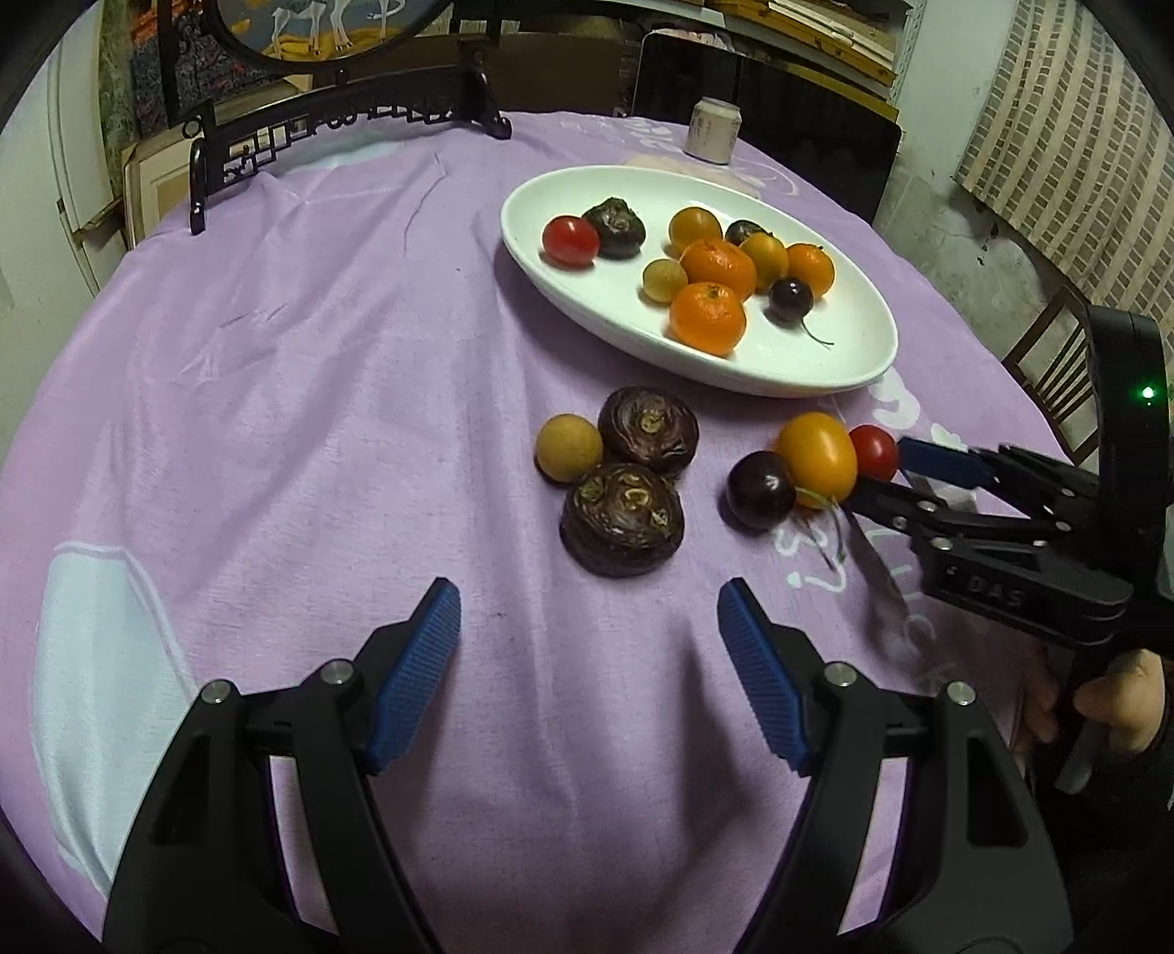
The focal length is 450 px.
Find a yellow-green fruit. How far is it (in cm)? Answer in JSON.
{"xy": [569, 445], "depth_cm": 15.5}
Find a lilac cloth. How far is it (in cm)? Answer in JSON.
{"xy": [295, 409], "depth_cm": 16.4}
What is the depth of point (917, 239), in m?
1.143
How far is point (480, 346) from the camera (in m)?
0.200
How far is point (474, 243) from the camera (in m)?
0.258
